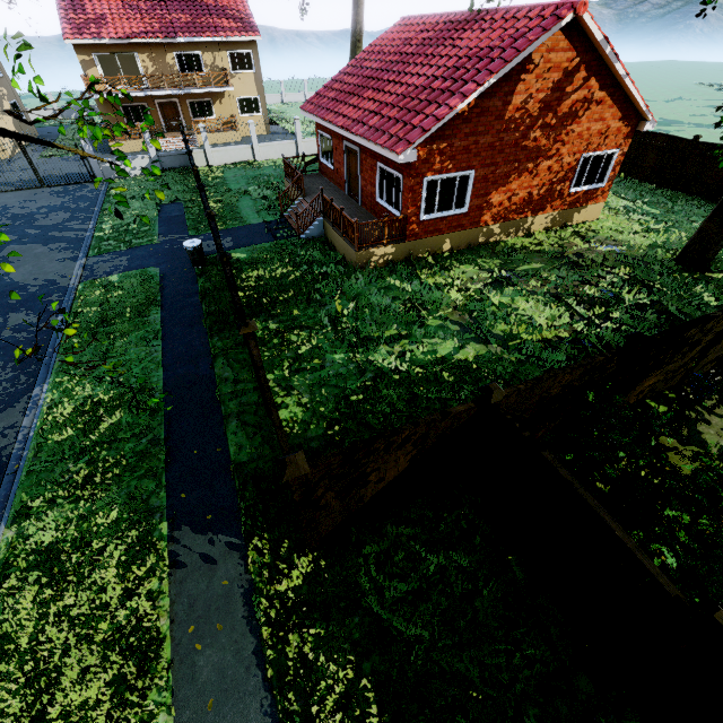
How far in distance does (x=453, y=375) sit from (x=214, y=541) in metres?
6.12

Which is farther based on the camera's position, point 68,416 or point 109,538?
point 68,416

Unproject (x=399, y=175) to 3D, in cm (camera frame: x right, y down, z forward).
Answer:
(128, -631, 1227)

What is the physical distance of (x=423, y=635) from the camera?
516cm

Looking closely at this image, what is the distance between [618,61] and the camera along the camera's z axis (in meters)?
11.8

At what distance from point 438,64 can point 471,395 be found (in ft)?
38.3

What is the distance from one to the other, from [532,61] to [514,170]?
3.06 m

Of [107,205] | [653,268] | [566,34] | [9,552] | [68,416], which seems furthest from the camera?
[107,205]

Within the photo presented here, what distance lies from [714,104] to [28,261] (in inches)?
2650

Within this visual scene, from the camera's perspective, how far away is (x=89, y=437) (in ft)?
26.2

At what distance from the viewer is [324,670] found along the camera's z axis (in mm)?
4875

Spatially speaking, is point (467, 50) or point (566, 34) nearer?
point (566, 34)

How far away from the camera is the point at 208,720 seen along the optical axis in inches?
181

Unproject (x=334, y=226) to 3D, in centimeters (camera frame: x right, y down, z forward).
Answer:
(-105, -533, 1427)

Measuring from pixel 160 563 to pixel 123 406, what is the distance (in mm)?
4223

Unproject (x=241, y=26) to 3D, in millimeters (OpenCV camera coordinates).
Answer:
(-9485, -26407, 28500)

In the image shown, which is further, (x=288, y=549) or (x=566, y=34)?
(x=566, y=34)

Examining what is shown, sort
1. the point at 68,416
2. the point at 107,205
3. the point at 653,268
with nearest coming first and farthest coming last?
1. the point at 68,416
2. the point at 653,268
3. the point at 107,205

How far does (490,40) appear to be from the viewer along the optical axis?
1152cm

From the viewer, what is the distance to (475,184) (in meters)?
12.8

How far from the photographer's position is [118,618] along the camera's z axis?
17.8 ft

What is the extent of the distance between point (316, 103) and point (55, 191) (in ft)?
54.7

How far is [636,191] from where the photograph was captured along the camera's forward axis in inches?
753
